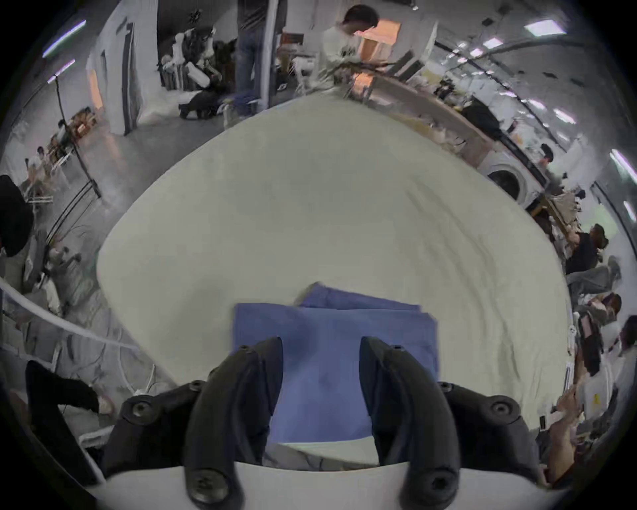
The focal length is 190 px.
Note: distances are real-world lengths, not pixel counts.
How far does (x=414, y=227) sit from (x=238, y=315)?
0.367 m

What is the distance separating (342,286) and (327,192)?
0.198 metres

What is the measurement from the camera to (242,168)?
354 millimetres

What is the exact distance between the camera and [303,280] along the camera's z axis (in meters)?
0.256

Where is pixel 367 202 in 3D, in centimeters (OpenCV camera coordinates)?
(10.0, -11.2, 37.5)

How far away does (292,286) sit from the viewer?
0.248 m

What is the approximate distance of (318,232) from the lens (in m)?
0.304

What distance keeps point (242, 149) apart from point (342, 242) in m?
0.344

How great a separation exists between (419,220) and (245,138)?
49.8 cm

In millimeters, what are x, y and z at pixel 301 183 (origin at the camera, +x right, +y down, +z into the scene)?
(-35, -145, 361)

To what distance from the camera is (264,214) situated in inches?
11.81

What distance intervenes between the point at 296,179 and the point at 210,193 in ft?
0.568

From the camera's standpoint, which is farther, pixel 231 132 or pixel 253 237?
pixel 231 132

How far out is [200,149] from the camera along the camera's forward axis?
0.373m

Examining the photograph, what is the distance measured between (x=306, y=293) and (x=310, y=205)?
16.5 centimetres

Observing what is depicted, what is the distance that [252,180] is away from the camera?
339 millimetres

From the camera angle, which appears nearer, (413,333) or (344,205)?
(413,333)

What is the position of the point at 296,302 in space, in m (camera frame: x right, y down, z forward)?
(-0.029, 0.061, 0.239)

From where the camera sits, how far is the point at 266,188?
0.334m

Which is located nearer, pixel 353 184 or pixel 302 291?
pixel 302 291

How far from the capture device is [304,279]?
0.841 feet
